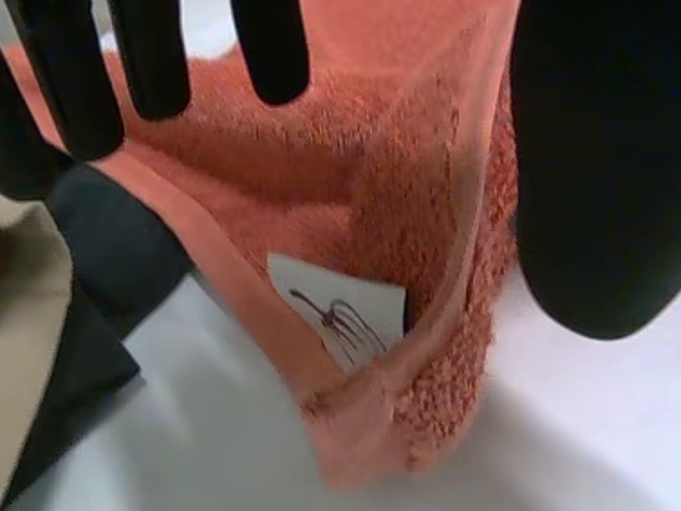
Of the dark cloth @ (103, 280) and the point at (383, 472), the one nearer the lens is the point at (383, 472).
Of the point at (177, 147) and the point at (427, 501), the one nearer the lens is the point at (427, 501).
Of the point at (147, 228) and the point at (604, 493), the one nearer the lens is the point at (604, 493).
